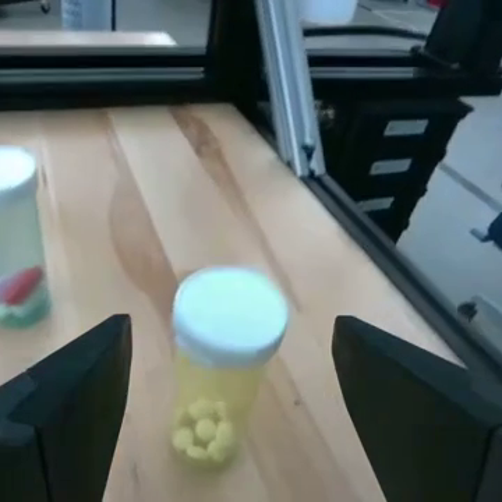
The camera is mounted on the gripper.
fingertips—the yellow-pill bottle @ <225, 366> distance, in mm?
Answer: 12 millimeters
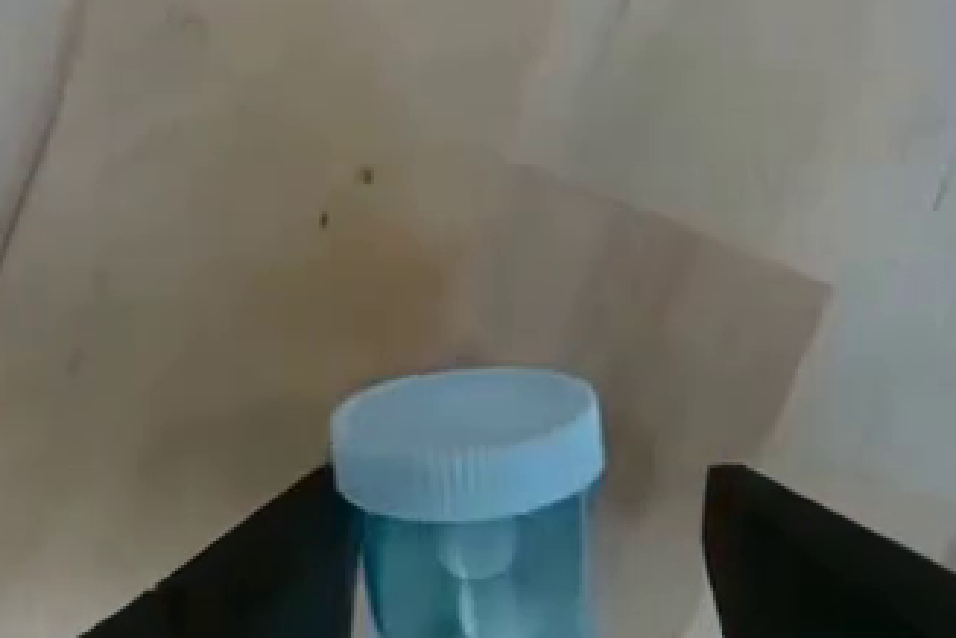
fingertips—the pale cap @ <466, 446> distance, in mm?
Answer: 28 millimeters
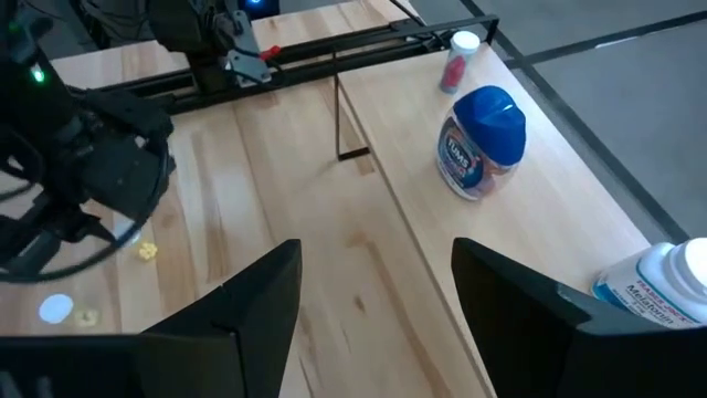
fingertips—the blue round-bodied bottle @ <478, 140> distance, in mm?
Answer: 193 millimeters
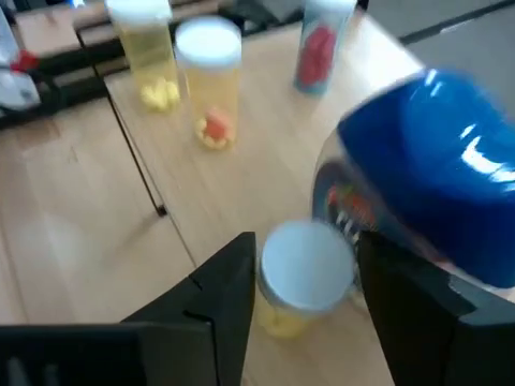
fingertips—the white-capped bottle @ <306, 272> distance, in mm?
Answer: 14 millimeters
